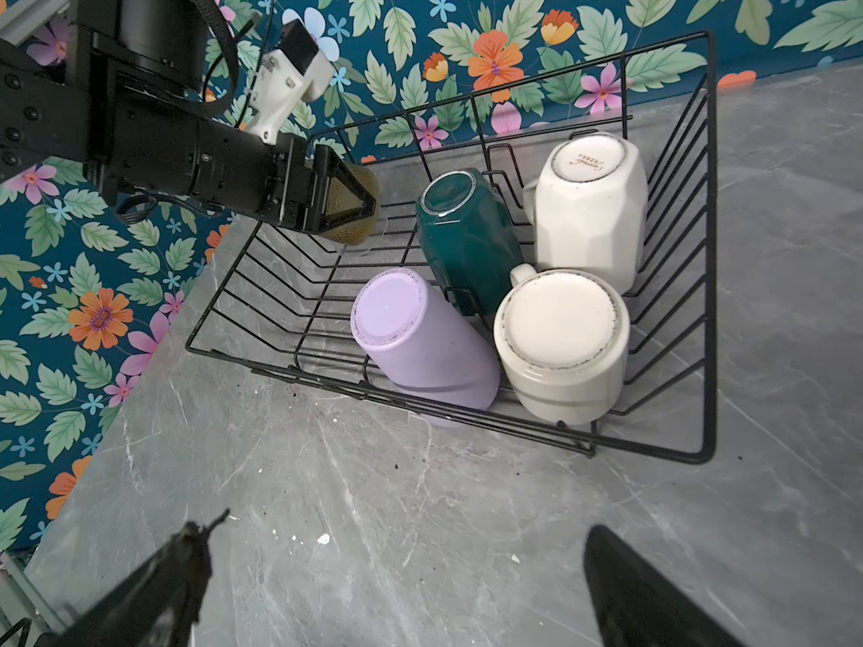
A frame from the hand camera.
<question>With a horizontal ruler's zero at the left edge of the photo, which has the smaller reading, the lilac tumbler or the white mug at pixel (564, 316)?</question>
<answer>The lilac tumbler</answer>
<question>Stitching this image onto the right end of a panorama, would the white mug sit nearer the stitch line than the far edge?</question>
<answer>No</answer>
